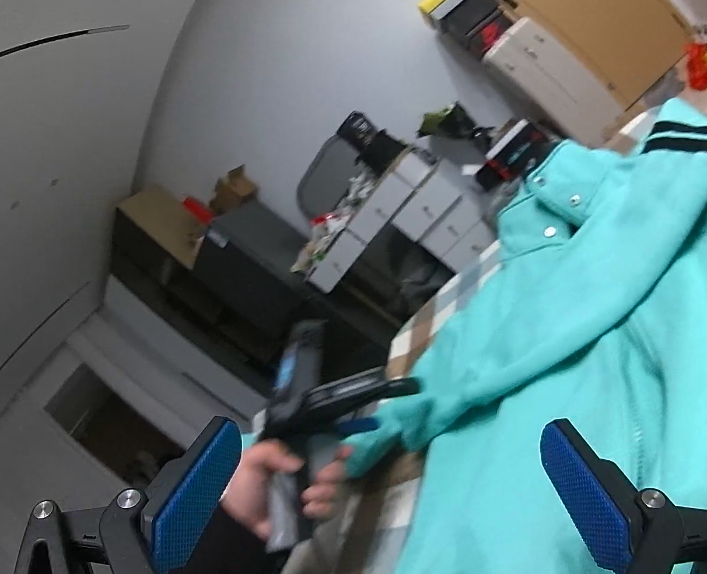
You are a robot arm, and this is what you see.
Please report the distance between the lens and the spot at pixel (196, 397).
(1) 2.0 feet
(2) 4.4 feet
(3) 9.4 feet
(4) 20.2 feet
3
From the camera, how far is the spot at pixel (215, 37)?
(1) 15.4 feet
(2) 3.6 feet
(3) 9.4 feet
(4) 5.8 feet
4
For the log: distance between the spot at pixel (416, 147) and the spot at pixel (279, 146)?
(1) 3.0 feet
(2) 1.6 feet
1
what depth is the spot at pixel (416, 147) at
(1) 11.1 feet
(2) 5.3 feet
2
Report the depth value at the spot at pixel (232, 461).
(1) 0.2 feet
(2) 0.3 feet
2
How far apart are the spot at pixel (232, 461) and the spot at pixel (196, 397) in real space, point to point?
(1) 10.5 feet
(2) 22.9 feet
1
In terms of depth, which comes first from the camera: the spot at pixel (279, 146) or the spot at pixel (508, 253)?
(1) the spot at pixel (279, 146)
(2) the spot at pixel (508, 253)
2
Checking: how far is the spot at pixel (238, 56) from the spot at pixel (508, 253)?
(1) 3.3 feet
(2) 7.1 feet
2
